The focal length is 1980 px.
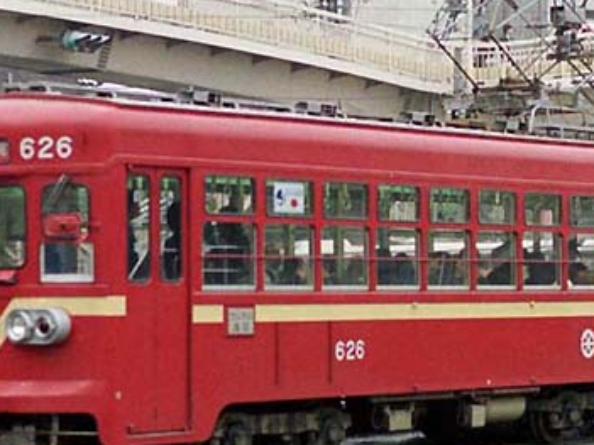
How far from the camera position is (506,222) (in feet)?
67.3

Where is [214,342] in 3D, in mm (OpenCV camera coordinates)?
(-725, 1051, 17343)

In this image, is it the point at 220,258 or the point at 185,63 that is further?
the point at 185,63

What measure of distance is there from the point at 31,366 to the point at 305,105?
14.3ft

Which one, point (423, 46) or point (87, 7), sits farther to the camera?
point (423, 46)

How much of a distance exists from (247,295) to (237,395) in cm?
91

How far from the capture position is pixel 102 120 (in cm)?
1674

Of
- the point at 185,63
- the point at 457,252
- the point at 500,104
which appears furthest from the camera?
the point at 185,63

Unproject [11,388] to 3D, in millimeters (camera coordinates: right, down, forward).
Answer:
(-2379, 1380, 16510)

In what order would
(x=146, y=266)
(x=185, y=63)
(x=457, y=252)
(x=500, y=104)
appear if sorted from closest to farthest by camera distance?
(x=146, y=266) < (x=457, y=252) < (x=500, y=104) < (x=185, y=63)

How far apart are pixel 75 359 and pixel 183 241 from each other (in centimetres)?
147

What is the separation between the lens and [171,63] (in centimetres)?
3986

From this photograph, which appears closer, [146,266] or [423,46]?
[146,266]

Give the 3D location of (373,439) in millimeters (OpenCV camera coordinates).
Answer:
(886, 2520, 23054)

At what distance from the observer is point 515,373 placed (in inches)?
818

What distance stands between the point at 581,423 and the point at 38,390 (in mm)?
8069

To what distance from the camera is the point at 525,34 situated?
58.9m

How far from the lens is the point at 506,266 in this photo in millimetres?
20590

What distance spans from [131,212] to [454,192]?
14.2 feet

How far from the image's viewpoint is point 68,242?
54.7 ft

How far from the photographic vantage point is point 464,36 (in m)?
49.8

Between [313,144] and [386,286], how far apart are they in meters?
1.67

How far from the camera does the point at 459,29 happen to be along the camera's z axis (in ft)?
185
